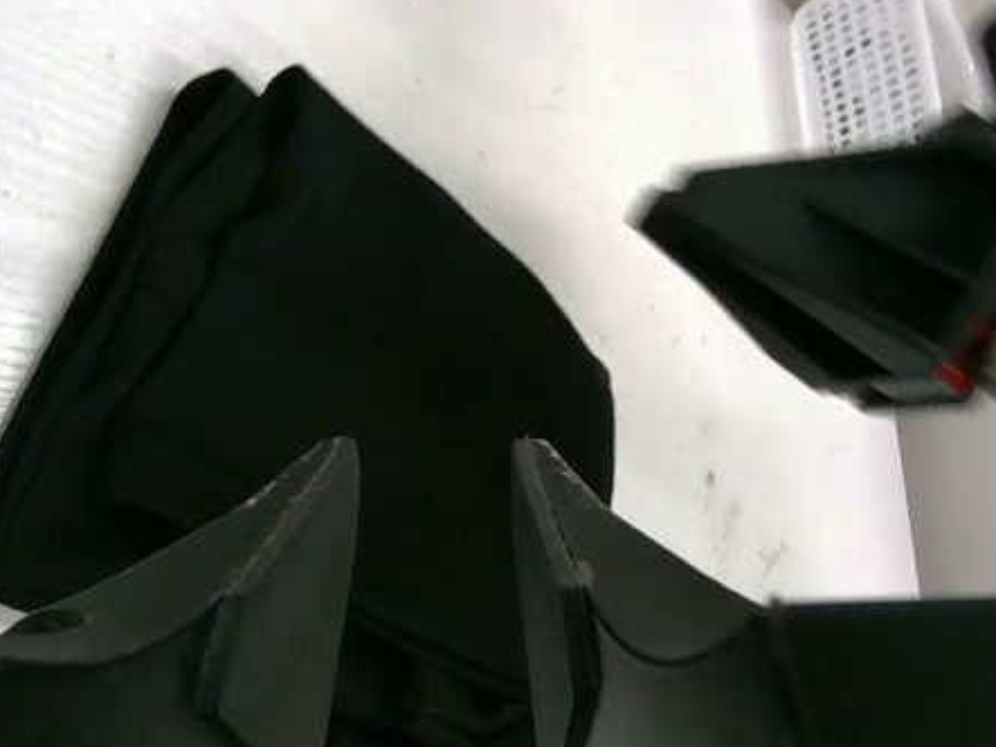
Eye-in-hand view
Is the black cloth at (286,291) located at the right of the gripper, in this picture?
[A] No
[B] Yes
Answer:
A
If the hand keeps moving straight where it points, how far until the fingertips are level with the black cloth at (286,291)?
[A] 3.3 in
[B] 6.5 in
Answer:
A
